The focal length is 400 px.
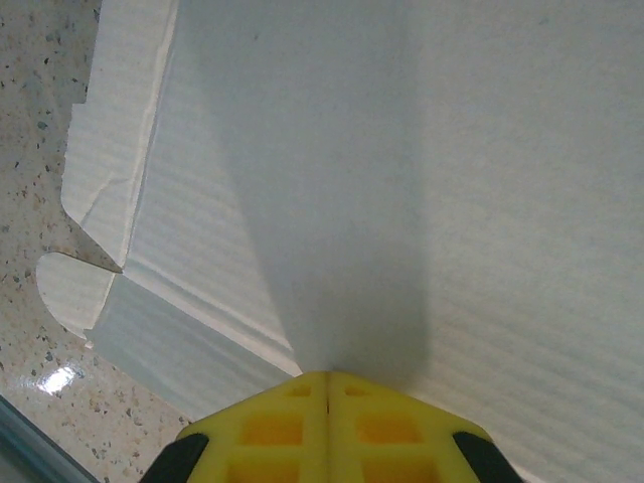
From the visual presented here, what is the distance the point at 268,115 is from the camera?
94 mm

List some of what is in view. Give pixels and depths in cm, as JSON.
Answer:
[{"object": "paper box", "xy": [503, 201], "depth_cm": 7.6}, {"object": "creased side strip", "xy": [121, 131], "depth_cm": 11.4}]

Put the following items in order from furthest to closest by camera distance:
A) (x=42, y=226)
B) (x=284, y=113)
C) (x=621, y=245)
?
(x=42, y=226) > (x=284, y=113) > (x=621, y=245)

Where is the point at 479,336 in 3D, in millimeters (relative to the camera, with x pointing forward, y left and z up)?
(80, -32, -19)

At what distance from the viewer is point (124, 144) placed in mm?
114

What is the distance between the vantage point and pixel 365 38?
0.08 metres

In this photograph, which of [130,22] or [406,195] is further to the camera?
[130,22]

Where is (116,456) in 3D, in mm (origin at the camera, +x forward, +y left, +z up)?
(131, 70, -71)

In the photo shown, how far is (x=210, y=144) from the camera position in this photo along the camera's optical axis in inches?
4.01

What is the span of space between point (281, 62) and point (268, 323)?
0.208 feet

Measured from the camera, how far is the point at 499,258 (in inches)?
3.04

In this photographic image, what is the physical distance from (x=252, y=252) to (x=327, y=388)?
39 mm

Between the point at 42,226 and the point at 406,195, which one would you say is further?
the point at 42,226

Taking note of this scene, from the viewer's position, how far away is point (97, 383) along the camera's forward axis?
131 mm

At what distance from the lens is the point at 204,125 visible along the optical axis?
0.335ft

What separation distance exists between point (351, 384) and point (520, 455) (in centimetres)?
3.7

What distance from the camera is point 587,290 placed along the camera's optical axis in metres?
0.07

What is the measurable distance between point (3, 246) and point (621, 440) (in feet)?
0.63
